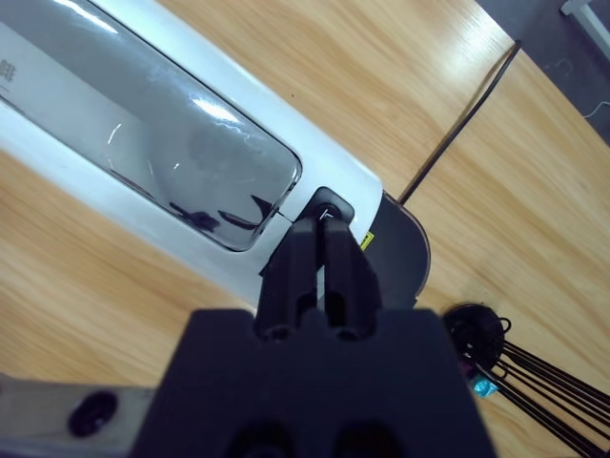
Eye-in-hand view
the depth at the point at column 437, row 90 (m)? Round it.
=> 0.35m
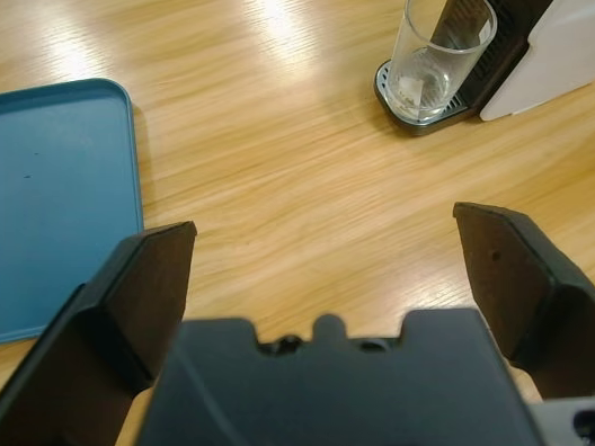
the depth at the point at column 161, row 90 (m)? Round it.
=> 0.36m
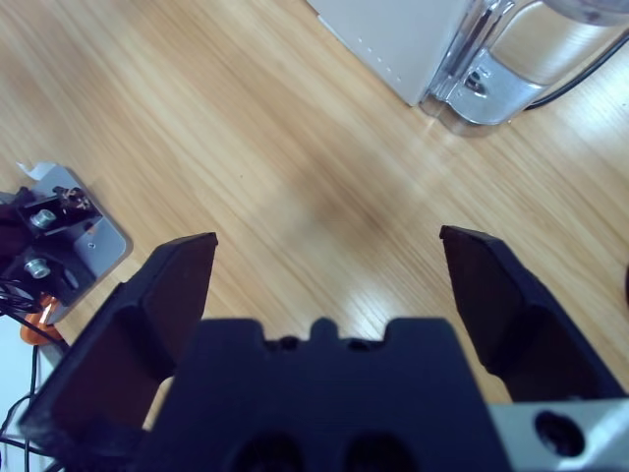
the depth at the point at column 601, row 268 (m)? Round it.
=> 0.25m
